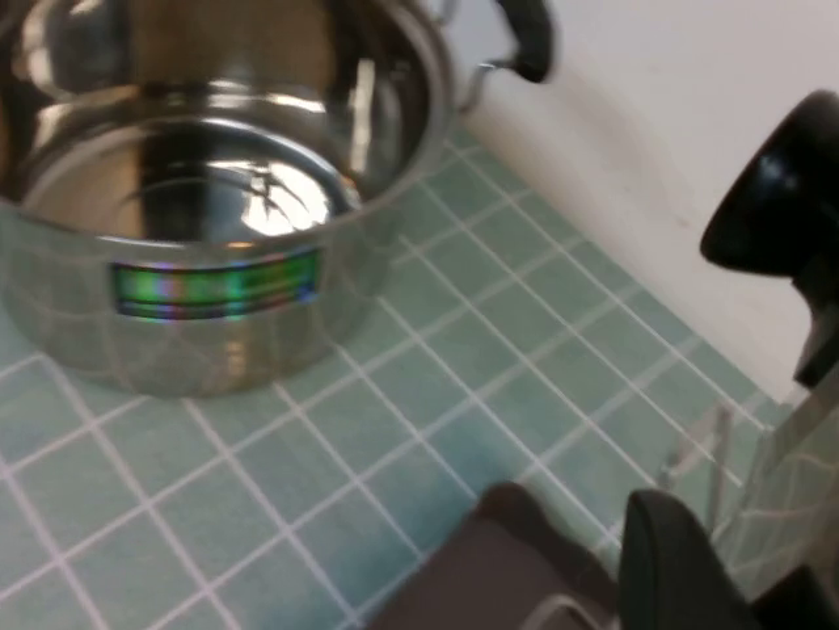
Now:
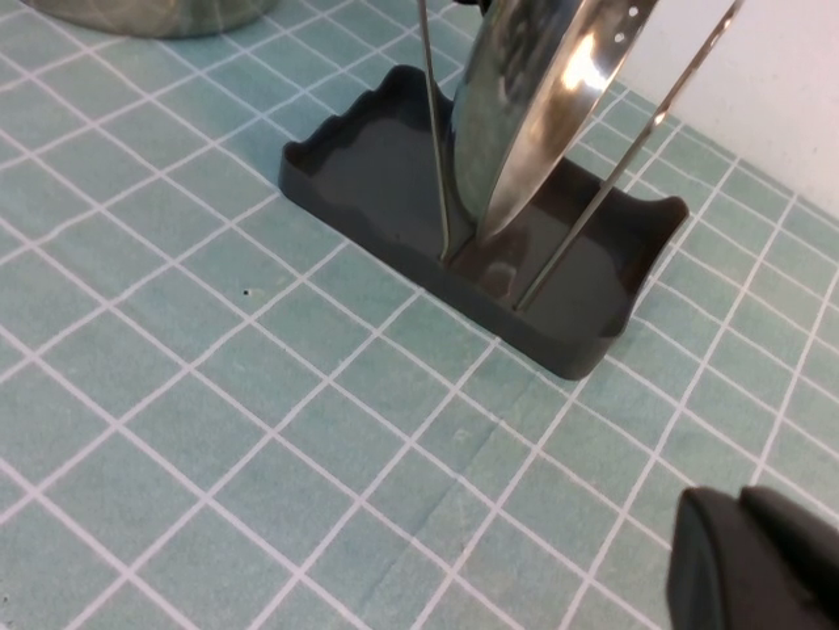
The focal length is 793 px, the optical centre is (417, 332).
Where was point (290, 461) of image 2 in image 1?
out of view
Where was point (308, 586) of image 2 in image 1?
out of view
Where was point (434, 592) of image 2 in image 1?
out of view
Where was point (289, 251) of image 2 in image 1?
out of view
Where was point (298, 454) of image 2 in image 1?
out of view
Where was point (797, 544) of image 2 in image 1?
on the gripper
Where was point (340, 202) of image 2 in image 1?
out of view
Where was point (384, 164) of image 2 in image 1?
out of view
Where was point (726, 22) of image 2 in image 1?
out of view
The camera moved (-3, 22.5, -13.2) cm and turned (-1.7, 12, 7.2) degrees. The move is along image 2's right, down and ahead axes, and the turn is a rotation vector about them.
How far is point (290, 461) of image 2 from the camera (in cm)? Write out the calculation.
Match in image 1: out of view, so can't triangulate
Estimated depth ≈ 32.5 cm
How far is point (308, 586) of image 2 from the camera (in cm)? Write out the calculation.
Match in image 1: out of view, so can't triangulate
Estimated depth ≈ 29.7 cm
